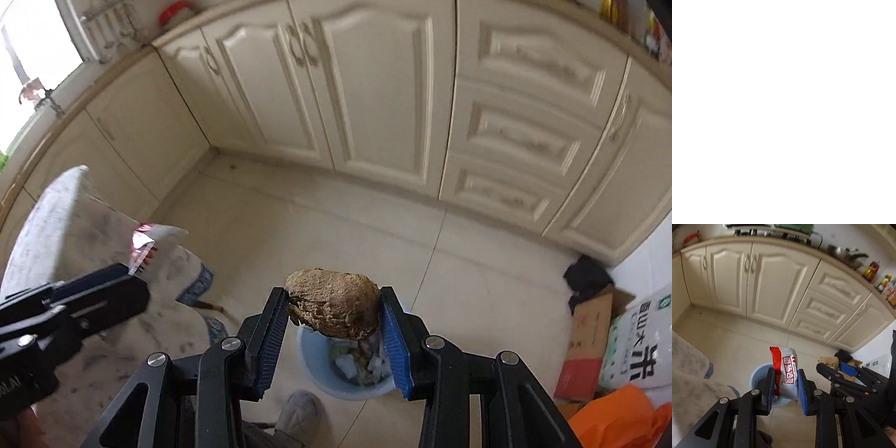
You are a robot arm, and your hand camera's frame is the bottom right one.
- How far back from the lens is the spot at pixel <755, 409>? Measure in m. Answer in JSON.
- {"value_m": 0.060}
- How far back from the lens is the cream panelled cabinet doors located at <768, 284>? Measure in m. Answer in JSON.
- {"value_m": 0.684}
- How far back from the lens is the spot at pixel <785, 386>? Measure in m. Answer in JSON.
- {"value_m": 0.110}
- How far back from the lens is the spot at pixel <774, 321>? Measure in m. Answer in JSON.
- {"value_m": 0.955}
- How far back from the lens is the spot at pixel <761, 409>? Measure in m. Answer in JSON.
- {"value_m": 0.061}
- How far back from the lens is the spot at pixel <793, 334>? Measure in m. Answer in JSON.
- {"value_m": 1.076}
